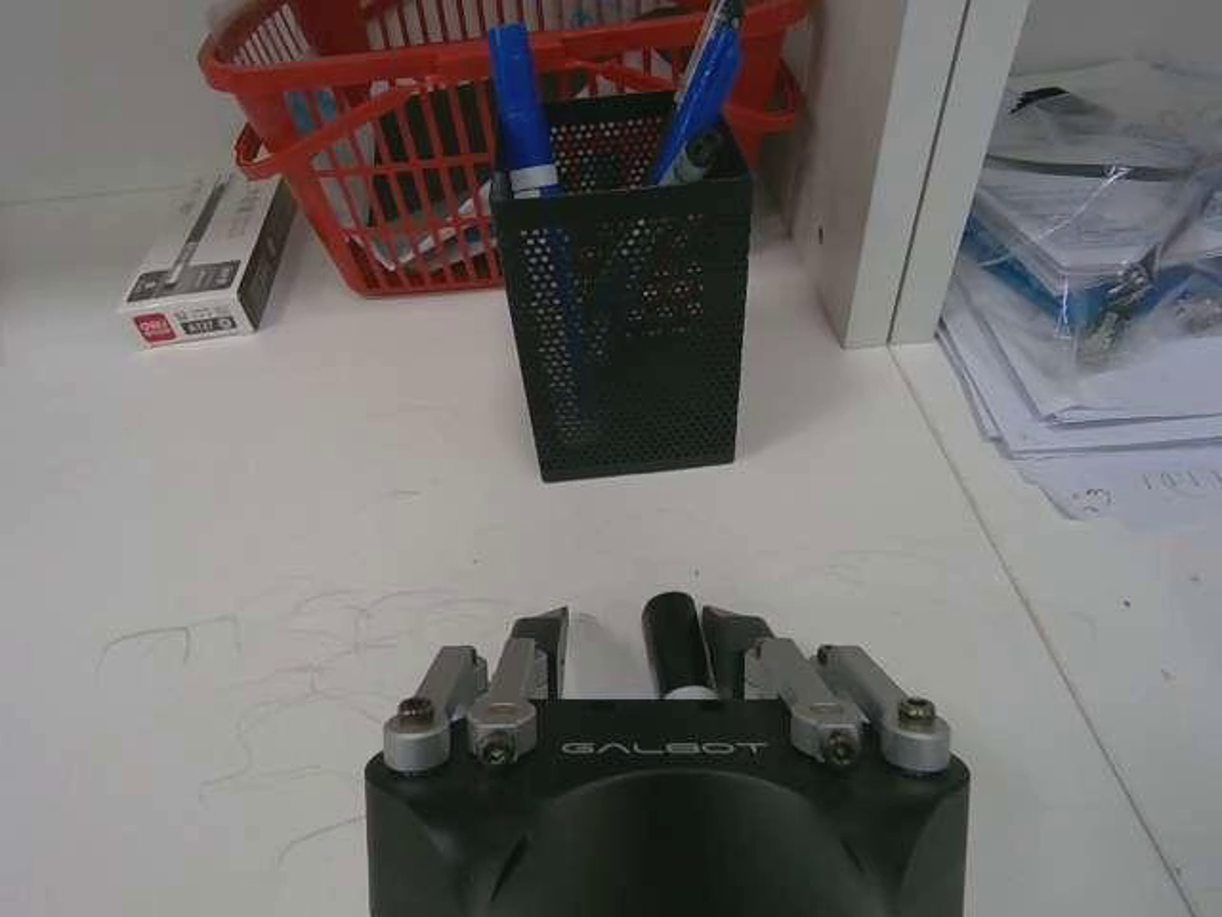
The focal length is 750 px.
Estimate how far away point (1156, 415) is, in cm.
26.2
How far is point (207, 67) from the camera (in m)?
0.28
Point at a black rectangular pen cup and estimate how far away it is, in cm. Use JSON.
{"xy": [625, 276], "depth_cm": 21.8}
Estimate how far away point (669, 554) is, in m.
0.25
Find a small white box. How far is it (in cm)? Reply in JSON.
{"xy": [201, 285], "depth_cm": 35.2}
